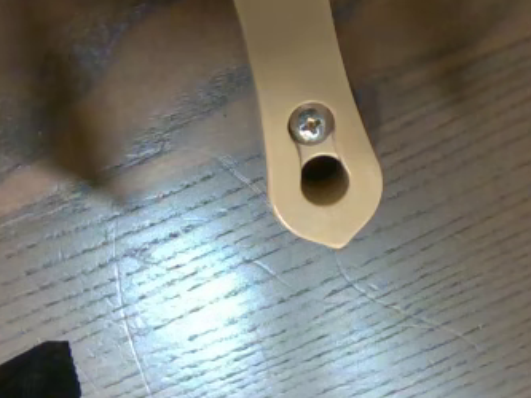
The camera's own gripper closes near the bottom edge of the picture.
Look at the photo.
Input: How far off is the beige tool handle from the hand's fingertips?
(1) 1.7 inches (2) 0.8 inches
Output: (1)
